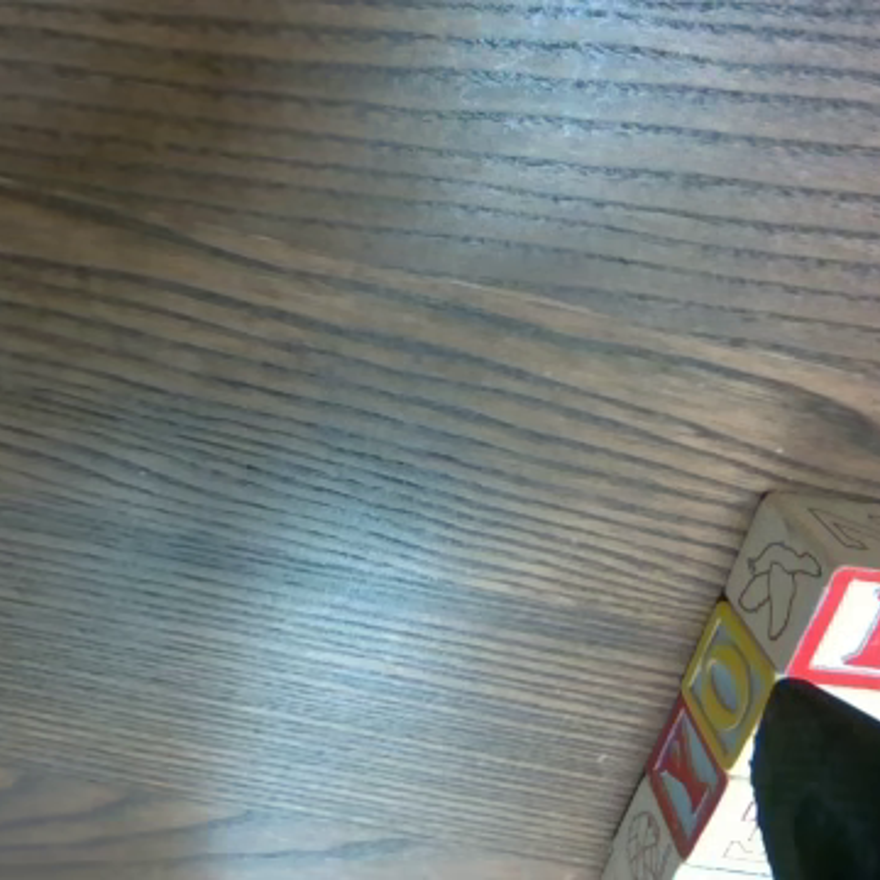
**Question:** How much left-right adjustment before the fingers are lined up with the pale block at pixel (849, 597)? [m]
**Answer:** right 0.104 meters

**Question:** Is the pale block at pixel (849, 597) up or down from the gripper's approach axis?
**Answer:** down

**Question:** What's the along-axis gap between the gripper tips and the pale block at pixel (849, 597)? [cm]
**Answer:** 5.6 centimeters

